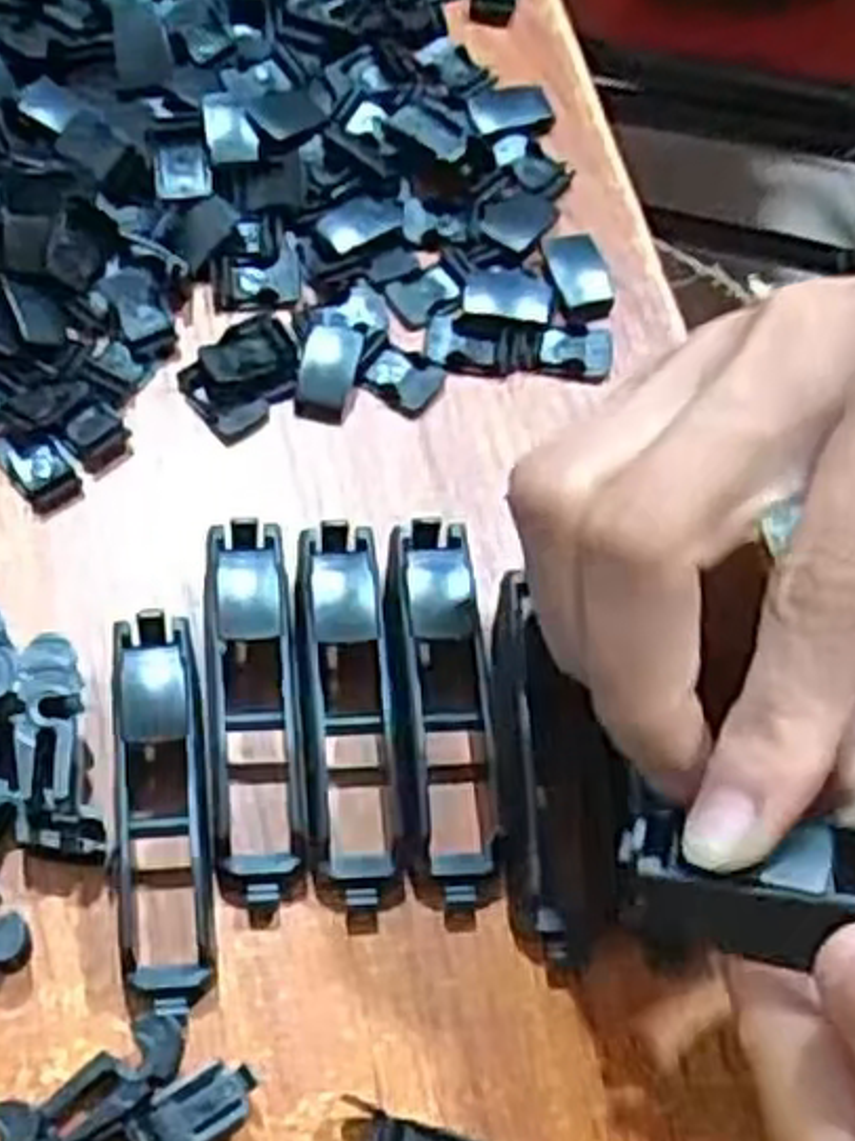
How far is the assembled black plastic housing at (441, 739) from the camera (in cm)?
25.5
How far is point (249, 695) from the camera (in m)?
0.248
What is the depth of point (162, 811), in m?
0.239
